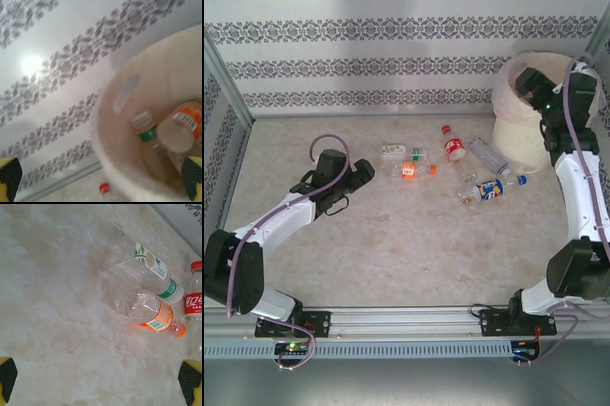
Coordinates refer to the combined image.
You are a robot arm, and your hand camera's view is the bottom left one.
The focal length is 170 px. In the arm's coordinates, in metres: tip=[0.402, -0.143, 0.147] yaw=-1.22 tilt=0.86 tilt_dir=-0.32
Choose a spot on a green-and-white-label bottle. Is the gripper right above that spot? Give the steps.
Green-and-white-label bottle: pixel (149, 263)
Spot straight below the gripper: (32, 350)
Error right in the image ≈ 0.142 m
Error up in the image ≈ 0.127 m
Image right, in the arm's axes = (cos(yaw), sin(yaw)) = (cos(-1.22), sin(-1.22)) = (0.344, -0.939)
Image up, in the arm's axes = (-sin(yaw), cos(yaw)) = (0.939, 0.344)
Move = error right × image right + error up × image up = 0.142 × (0.344, -0.939) + 0.127 × (0.939, 0.344) = (0.168, -0.090) m
Goal = tip + move = (0.402, -0.143) + (0.168, -0.090) = (0.570, -0.233) m
Length of the move = √(0.168² + (-0.090)²) = 0.191 m
Lined up (within 0.02 m)? 0.191 ≥ 0.02, so no
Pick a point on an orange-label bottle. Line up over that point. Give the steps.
Orange-label bottle: pixel (155, 314)
Spot straight below the gripper: (32, 350)
Error right in the image ≈ 0.155 m
Error up in the image ≈ 0.050 m
Image right, in the arm's axes = (cos(yaw), sin(yaw)) = (cos(-1.22), sin(-1.22)) = (0.344, -0.939)
Image up, in the arm's axes = (-sin(yaw), cos(yaw)) = (0.939, 0.344)
Move = error right × image right + error up × image up = 0.155 × (0.344, -0.939) + 0.050 × (0.939, 0.344) = (0.100, -0.128) m
Goal = tip + move = (0.402, -0.143) + (0.100, -0.128) = (0.502, -0.271) m
Length of the move = √(0.100² + (-0.128)²) = 0.162 m
Lined up to begin with (within 0.02 m)? 0.162 ≥ 0.02, so no
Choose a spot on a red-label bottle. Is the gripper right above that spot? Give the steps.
Red-label bottle: pixel (200, 298)
Spot straight below the gripper: (32, 350)
Error right in the image ≈ 0.331 m
Error up in the image ≈ 0.099 m
Image right, in the arm's axes = (cos(yaw), sin(yaw)) = (cos(-1.22), sin(-1.22)) = (0.344, -0.939)
Image up, in the arm's axes = (-sin(yaw), cos(yaw)) = (0.939, 0.344)
Move = error right × image right + error up × image up = 0.331 × (0.344, -0.939) + 0.099 × (0.939, 0.344) = (0.207, -0.277) m
Goal = tip + move = (0.402, -0.143) + (0.207, -0.277) = (0.609, -0.420) m
Length of the move = √(0.207² + (-0.277)²) = 0.346 m
Lined up (within 0.02 m)? 0.346 ≥ 0.02, so no
